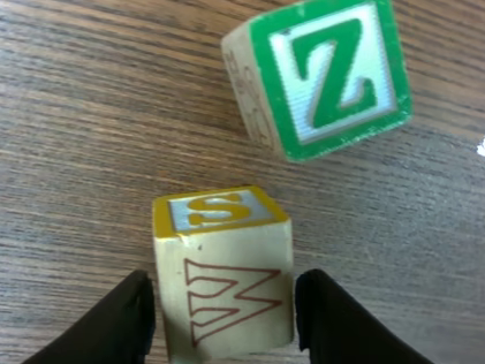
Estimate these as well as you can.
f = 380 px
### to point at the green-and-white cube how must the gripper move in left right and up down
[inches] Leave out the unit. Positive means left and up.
(-0.7, +2.3)

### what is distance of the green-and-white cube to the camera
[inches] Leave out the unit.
2.9

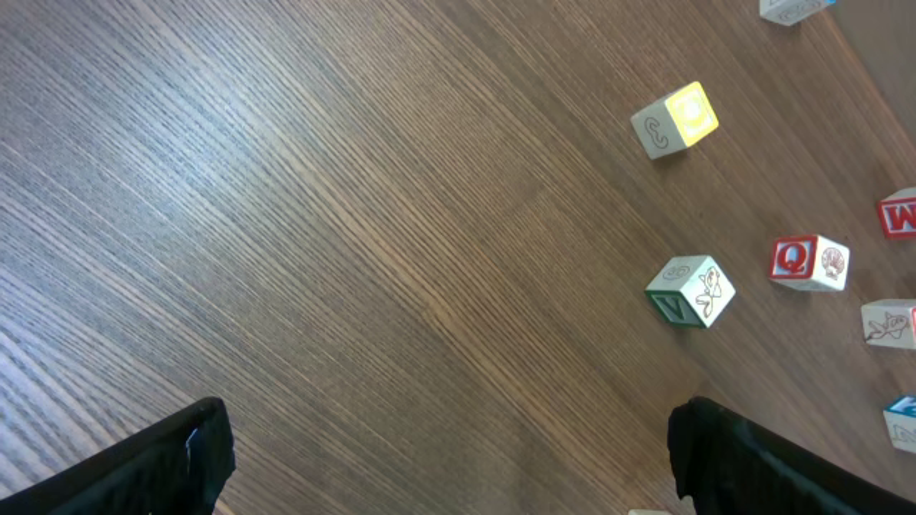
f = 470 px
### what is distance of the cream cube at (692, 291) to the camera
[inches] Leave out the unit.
10.1

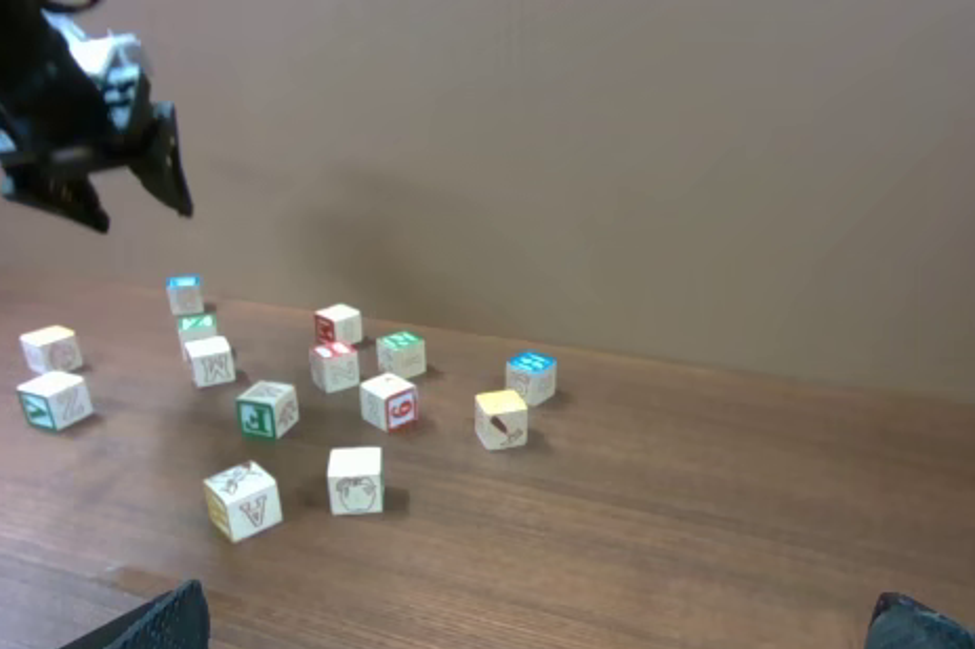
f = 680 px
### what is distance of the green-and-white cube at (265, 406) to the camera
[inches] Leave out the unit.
18.6

